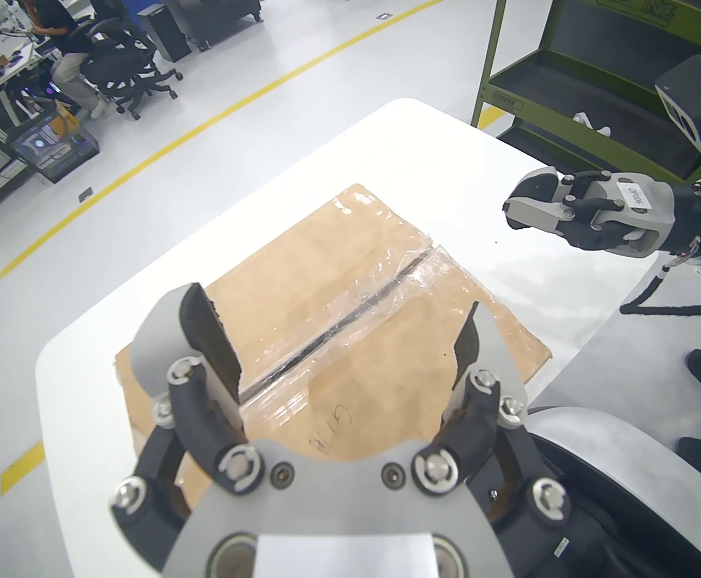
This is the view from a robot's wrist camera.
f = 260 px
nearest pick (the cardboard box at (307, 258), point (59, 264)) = The cardboard box at (307, 258)
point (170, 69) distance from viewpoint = 2.6 metres
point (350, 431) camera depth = 0.2 metres
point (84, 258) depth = 1.5 metres
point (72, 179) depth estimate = 2.0 metres
